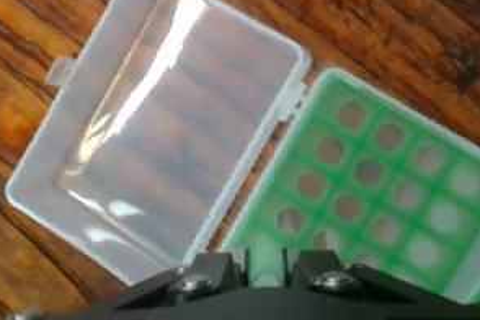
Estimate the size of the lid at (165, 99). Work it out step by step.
Real span: about 16.7 cm
Endpoints: (73, 244), (226, 5)
Span in pixels = sqrt((226 - 73)^2 + (244 - 5)^2) = 284 px
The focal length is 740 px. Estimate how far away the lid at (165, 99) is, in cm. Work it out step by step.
Depth = focal length * real span / span in pixels = 740 * 16.7 / 284 = 43.5 cm
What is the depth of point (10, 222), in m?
0.436
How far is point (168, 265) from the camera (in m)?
0.433
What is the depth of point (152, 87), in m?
0.428
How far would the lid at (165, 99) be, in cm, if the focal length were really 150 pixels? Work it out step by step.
Depth = focal length * real span / span in pixels = 150 * 16.7 / 284 = 8.8 cm
